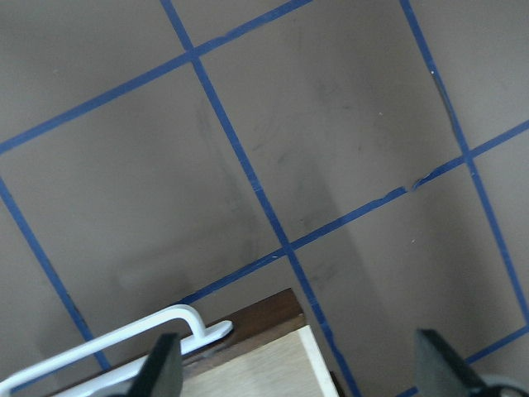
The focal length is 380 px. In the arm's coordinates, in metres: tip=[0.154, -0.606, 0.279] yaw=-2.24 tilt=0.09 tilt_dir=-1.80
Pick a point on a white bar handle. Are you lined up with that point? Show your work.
White bar handle: pixel (202, 337)
Spot straight below the gripper: (258, 236)
Gap right in the picture ≈ -0.052 m
Gap up in the picture ≈ -0.054 m
Picture right, in the arm's axes = (cos(yaw), sin(yaw)) = (cos(-2.24), sin(-2.24)) = (-0.620, -0.784)
Picture up, in the arm's axes = (-sin(yaw), cos(yaw)) = (0.784, -0.620)
Move = gap right × picture right + gap up × picture up = -0.052 × (-0.620, -0.784) + (-0.054) × (0.784, -0.620) = (-0.010, 0.074) m
New position = tip + move = (0.154, -0.606) + (-0.010, 0.074) = (0.144, -0.532) m
Length of the move = √((-0.010)² + 0.074²) = 0.075 m
Lined up (within 0.02 m)? 0.075 ≥ 0.02, so no
